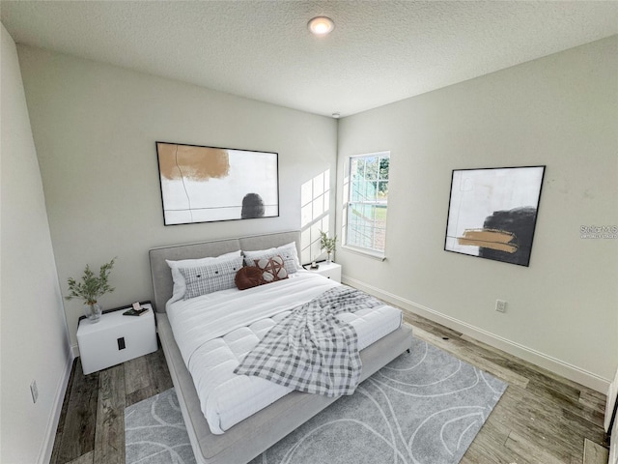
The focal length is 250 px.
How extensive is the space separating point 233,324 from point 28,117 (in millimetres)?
2366

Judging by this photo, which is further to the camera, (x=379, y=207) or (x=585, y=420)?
(x=379, y=207)

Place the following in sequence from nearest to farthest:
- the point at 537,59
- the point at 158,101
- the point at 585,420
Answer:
1. the point at 585,420
2. the point at 537,59
3. the point at 158,101

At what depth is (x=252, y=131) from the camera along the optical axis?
3.24 metres

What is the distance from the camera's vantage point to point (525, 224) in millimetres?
2342

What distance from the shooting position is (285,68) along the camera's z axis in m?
2.37

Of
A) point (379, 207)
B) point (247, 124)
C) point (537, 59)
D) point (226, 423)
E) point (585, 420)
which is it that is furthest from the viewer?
point (379, 207)

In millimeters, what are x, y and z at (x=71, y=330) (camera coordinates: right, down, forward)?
(-2272, 939, 2424)

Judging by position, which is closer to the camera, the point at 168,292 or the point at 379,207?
the point at 168,292

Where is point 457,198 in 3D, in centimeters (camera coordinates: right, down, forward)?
(164, -37, 281)

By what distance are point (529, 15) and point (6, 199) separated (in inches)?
137

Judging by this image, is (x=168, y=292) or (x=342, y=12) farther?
(x=168, y=292)

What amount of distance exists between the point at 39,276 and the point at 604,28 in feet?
14.6

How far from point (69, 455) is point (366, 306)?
230cm

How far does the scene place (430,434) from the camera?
1.72 metres

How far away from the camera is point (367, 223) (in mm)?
3998

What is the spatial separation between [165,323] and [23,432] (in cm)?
118

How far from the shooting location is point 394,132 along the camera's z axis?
334cm

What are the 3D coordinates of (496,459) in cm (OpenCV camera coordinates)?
(116, 141, 157)

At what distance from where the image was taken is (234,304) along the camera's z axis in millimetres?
2404

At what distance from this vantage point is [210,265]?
274 centimetres

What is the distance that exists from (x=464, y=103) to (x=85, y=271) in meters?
4.09

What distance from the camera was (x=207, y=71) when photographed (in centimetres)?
243
